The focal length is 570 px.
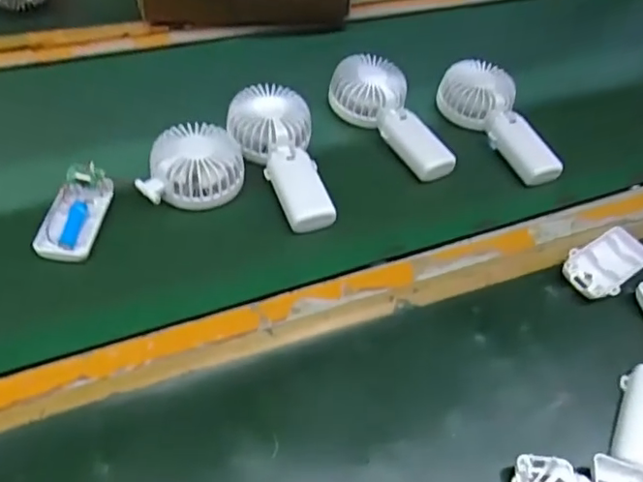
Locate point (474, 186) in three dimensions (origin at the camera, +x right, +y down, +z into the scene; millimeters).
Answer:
(165, -59, 613)

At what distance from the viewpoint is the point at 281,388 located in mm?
427

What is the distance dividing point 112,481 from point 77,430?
0.04 m

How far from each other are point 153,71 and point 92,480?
0.50 m

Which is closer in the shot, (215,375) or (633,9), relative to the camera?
(215,375)

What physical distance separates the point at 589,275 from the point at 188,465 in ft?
1.30

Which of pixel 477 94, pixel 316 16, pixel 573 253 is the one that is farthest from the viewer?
pixel 316 16

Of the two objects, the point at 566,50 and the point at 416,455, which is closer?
the point at 416,455

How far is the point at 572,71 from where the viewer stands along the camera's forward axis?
0.80 meters

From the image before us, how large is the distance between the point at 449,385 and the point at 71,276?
36.1 centimetres

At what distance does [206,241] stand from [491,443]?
0.32 m

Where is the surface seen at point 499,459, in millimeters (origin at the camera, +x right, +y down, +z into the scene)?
(131, 161, 421)

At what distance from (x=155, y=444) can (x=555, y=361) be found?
325 mm

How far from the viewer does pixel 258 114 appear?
590 millimetres

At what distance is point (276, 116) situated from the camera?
589 millimetres

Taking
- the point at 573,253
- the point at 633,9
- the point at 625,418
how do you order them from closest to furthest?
the point at 625,418 → the point at 573,253 → the point at 633,9

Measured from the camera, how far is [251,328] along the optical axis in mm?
457

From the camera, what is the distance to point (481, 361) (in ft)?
1.54

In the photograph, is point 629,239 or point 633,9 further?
point 633,9

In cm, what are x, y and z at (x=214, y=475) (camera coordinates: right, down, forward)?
(-7.3, 15.9, 38.6)

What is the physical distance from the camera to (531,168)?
2.020 feet

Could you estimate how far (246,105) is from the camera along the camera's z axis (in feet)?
1.97

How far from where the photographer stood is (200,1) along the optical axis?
745 millimetres
